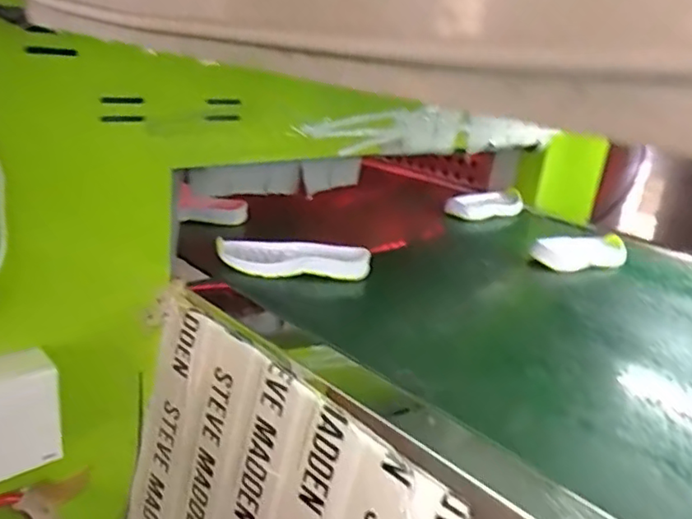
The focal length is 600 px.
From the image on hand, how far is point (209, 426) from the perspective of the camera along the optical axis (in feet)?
1.786

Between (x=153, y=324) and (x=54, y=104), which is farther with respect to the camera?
(x=153, y=324)

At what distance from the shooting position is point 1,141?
0.477 meters

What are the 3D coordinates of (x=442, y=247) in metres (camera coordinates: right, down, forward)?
(0.161, -0.021, 1.020)

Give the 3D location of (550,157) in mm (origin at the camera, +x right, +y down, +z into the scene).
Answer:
(361, -181, 1083)

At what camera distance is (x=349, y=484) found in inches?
17.14

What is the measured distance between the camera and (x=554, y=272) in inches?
32.27

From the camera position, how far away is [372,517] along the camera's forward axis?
1.374ft

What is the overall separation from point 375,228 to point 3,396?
0.896 m

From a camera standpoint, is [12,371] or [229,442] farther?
[229,442]

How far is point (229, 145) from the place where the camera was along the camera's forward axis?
58.1cm

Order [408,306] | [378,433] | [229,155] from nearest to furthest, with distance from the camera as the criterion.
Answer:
[378,433] < [229,155] < [408,306]

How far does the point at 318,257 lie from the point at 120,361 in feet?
0.783

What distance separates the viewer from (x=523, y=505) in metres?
0.361

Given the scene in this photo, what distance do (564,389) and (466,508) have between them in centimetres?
18.6

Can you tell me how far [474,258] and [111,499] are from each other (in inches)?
25.35

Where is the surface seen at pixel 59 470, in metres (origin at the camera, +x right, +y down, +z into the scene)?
(-0.285, 0.211, 0.594)

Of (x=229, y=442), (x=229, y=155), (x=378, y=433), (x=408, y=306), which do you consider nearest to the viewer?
(x=378, y=433)

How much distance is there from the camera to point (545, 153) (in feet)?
3.511

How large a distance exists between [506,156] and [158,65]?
0.760 meters

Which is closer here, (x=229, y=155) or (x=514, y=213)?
(x=229, y=155)

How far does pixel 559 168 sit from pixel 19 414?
968mm

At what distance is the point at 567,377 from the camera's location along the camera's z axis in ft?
1.769
